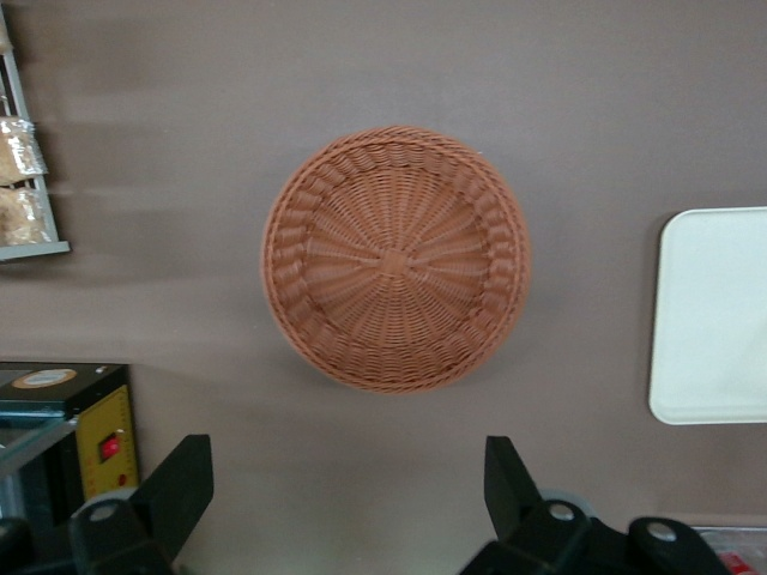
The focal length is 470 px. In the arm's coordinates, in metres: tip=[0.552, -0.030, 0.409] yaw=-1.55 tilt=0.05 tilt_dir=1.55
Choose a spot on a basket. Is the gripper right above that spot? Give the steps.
Basket: at (396, 262)
Where the gripper would land: (391, 282)
Offset right in the picture ≈ 0.005 m
Offset up in the picture ≈ 0.024 m
Picture right, in the arm's axes = (cos(yaw), sin(yaw)) = (cos(-1.55), sin(-1.55)) = (0.021, -1.000)
Picture up, in the arm's axes = (-sin(yaw), cos(yaw)) = (1.000, 0.021)
Move = offset right × picture right + offset up × picture up = 0.005 × (0.021, -1.000) + 0.024 × (1.000, 0.021) = (0.024, -0.004) m
New position = tip + move = (0.552, -0.030) + (0.024, -0.004) = (0.576, -0.034) m
Distance to move = √(0.024² + (-0.004)²) = 0.024 m
Lined up (within 0.02 m)? 0.024 ≥ 0.02, so no
